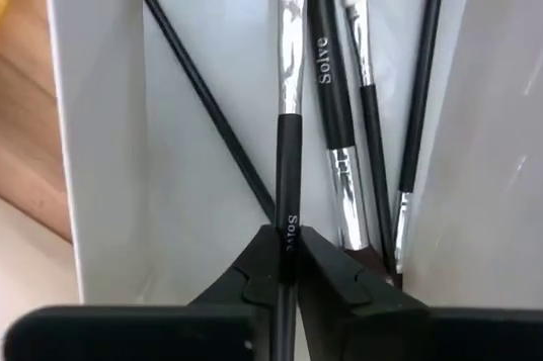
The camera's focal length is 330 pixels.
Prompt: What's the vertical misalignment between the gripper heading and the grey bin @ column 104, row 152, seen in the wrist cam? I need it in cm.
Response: Up by 2.8 centimetres.

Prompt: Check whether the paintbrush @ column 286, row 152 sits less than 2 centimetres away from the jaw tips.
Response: Nope.

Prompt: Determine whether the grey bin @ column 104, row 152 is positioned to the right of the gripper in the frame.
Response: Nope.

